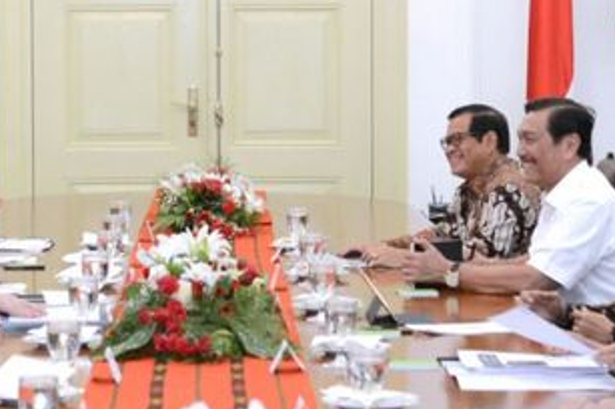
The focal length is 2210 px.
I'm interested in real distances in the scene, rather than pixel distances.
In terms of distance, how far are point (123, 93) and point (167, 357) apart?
7.37 metres

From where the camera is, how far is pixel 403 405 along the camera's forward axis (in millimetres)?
4301

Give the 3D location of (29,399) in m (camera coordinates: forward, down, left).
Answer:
(3.88, 0.35, 0.49)

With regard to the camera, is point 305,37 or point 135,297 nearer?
point 135,297

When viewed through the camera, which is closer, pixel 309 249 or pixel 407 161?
pixel 309 249

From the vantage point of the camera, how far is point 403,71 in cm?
1218

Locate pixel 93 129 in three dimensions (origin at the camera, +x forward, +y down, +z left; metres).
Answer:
(12.08, -0.41, 1.18)

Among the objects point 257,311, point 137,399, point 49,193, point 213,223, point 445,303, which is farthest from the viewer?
point 49,193

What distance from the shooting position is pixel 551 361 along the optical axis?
4.92 metres

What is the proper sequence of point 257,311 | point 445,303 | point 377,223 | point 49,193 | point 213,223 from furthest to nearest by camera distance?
point 49,193, point 377,223, point 213,223, point 445,303, point 257,311

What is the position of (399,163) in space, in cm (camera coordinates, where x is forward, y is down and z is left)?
(1220, -23, -50)

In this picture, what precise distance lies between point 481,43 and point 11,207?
128 inches

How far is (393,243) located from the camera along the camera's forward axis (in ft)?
25.4

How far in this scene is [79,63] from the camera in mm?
12072

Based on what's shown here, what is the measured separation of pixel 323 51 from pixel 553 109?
524 cm

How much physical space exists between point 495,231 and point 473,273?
0.88 metres

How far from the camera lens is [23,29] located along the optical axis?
11995 mm

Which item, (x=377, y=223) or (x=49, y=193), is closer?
(x=377, y=223)

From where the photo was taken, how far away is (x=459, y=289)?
6702mm

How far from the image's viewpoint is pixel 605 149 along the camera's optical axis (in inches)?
477

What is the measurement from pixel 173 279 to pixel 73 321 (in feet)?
1.24

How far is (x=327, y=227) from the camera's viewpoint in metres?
8.83

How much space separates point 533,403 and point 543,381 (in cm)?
26
